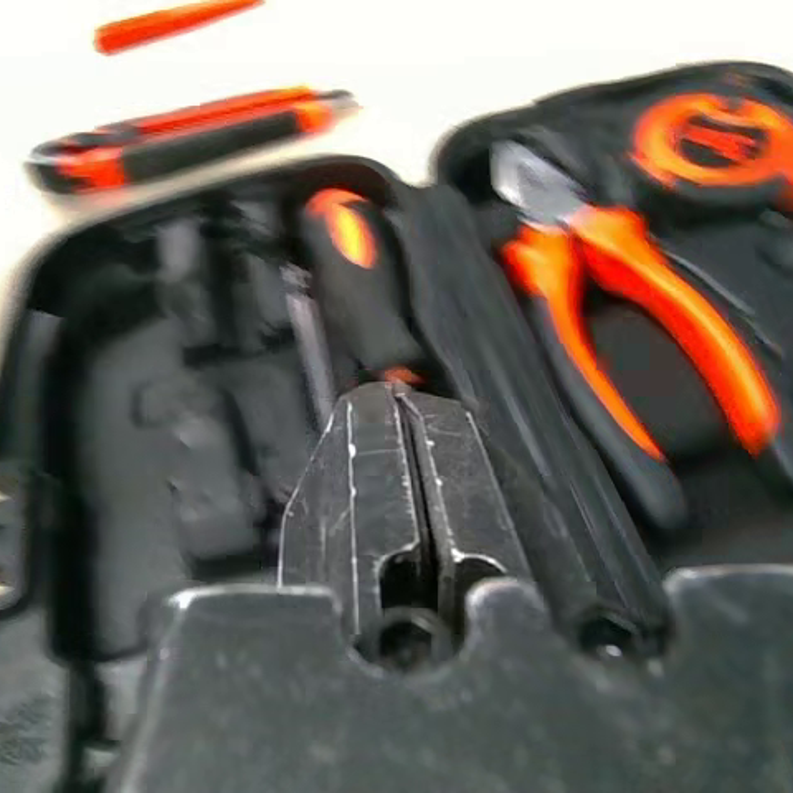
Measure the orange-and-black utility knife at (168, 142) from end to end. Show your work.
Real size ~ 14.1 cm
Edge pixels: (35, 176), (350, 97)
Apparent size = sqrt((350 - 35)**2 + (176 - 97)**2) = 325 px
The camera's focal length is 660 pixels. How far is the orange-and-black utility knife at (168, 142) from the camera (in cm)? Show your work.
Depth = focal length * real size / apparent size = 660 * 14.1 / 325 = 28.6 cm
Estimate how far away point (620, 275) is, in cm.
18.5
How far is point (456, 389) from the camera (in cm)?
16.6
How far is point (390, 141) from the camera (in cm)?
27.1
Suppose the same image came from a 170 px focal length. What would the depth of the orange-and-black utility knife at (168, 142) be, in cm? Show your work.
Depth = focal length * real size / apparent size = 170 * 14.1 / 325 = 7.4 cm
